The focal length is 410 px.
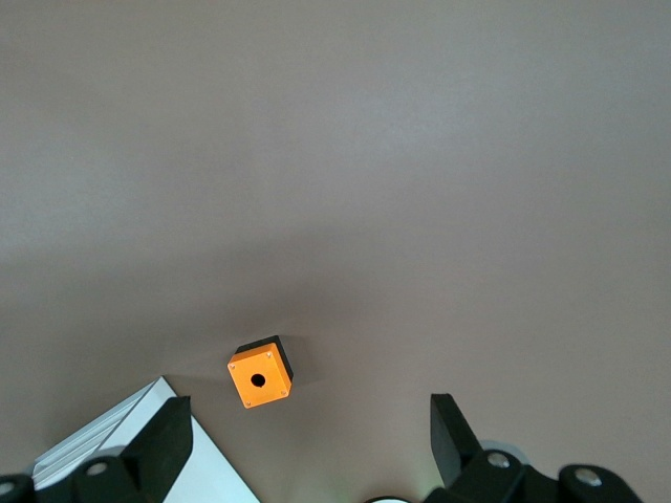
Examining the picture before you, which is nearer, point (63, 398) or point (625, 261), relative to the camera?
point (625, 261)

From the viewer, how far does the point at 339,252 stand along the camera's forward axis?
625 millimetres

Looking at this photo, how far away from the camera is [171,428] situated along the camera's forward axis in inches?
5.16

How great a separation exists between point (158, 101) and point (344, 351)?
1.555 ft

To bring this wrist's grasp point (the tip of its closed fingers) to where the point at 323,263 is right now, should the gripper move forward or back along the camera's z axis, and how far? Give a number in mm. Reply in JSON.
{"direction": "forward", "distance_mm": 465}

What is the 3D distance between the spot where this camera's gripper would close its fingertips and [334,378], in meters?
0.522

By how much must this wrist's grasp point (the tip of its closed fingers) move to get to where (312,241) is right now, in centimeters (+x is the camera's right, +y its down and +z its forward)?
(-2.8, -7.8, 45.9)

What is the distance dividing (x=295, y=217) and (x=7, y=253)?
464 mm

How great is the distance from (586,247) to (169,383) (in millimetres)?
700

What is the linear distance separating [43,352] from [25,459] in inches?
8.21

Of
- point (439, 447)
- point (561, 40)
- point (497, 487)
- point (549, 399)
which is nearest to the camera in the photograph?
point (497, 487)

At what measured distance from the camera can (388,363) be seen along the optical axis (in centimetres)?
65.8

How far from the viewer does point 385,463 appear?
0.693 metres

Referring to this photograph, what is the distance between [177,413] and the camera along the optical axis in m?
0.136

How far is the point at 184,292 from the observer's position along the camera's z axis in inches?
25.34

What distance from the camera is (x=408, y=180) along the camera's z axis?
0.602 meters

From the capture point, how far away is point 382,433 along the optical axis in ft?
2.237

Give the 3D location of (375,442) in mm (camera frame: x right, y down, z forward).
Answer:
(64, 322, 686)

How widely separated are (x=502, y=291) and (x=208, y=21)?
1.934ft

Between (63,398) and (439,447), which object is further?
(63,398)

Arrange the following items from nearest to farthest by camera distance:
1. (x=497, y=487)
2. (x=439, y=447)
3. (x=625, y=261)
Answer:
(x=497, y=487) < (x=439, y=447) < (x=625, y=261)

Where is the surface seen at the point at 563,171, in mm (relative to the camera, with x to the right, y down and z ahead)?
(332, -121, 593)

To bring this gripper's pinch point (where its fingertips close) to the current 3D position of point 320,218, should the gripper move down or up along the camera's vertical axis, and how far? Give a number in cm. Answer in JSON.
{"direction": "up", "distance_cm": 11.2}

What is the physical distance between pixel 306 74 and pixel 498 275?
0.414m

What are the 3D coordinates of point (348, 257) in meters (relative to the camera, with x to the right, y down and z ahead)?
(0.016, 0.006, 0.626)

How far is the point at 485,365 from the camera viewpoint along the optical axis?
65.4 cm

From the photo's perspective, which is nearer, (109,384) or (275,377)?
(275,377)
